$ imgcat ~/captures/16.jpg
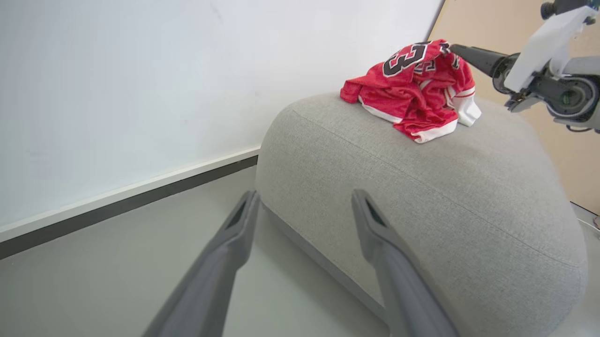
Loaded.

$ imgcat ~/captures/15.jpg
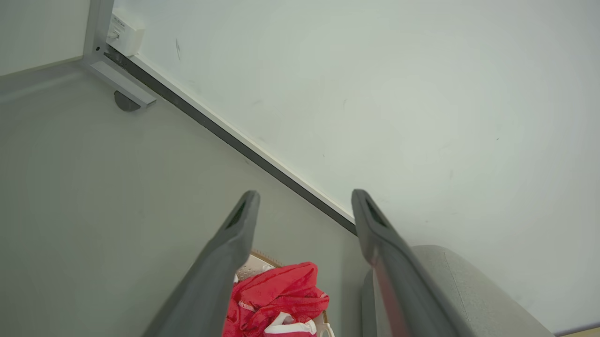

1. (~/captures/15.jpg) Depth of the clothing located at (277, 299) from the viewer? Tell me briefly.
17.3 inches from the camera.
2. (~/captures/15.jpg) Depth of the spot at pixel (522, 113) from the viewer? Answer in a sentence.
That's 23.6 inches.
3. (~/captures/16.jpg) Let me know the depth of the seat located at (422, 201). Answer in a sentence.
It's about 12.4 inches away.
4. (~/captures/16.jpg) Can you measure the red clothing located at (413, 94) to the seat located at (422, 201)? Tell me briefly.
Best guess: 7.1 inches.
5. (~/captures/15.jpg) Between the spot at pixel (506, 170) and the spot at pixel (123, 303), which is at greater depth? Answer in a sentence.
That would be the spot at pixel (506, 170).
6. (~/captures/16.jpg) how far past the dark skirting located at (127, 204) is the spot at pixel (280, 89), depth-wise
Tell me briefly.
7.3 inches behind.
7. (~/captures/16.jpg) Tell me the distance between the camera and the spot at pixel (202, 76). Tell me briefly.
Roughly 20.2 inches.
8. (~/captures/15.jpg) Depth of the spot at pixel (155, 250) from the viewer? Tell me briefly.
About 18.8 inches.
